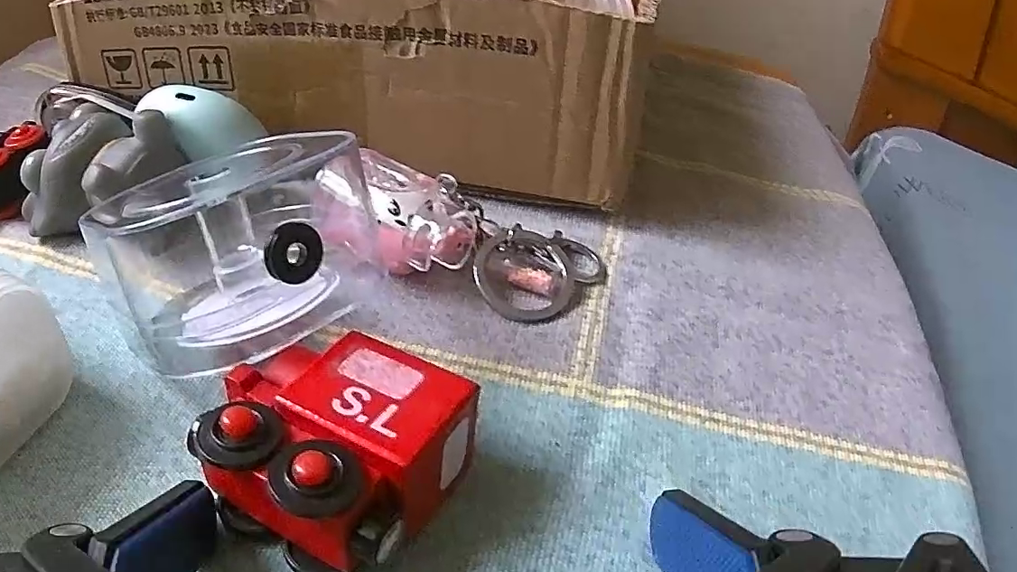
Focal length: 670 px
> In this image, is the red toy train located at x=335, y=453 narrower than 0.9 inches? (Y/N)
N
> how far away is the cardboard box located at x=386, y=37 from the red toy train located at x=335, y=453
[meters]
Around 0.151 meters
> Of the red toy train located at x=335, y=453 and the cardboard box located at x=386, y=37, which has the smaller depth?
The red toy train
